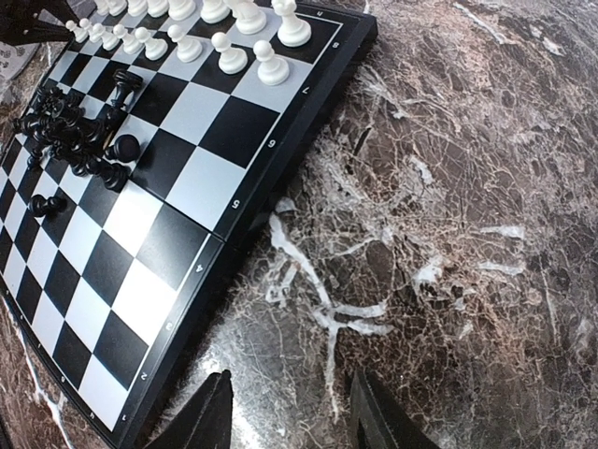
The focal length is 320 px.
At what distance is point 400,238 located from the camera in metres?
0.136

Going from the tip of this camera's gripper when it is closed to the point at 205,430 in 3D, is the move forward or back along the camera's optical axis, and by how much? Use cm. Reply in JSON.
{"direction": "back", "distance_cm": 2.4}

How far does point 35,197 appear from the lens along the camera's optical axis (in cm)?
17.0

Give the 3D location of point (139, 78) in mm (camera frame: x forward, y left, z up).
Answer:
(173, 95, 93)

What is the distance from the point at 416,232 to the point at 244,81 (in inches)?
4.41

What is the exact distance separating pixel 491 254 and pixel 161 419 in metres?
0.187

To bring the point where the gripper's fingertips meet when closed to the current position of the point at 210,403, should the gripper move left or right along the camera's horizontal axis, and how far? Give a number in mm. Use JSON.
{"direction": "left", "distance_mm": 22}

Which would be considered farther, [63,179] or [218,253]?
[63,179]

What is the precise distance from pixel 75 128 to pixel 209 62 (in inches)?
3.74

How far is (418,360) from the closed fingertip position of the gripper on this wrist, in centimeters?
6.2

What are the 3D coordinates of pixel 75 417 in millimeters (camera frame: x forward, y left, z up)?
(160, 150, -134)

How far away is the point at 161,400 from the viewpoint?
13.9 cm

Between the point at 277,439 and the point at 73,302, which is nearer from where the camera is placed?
the point at 277,439

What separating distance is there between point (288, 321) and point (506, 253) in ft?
0.344

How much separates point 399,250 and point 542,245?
0.071 metres

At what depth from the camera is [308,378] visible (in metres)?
0.133

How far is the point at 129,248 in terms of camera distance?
0.493ft

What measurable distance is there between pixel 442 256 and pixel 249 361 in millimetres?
100

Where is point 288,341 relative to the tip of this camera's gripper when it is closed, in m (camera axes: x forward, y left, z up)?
(0.045, 0.001, -0.001)

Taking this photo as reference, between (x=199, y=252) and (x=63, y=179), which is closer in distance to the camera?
(x=199, y=252)

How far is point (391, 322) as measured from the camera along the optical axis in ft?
0.423

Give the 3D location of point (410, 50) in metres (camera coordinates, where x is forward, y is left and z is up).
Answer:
(0.152, -0.067, 0.098)

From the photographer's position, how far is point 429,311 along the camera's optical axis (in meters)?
0.126

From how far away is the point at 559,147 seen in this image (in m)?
0.121

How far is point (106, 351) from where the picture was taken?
0.142 metres
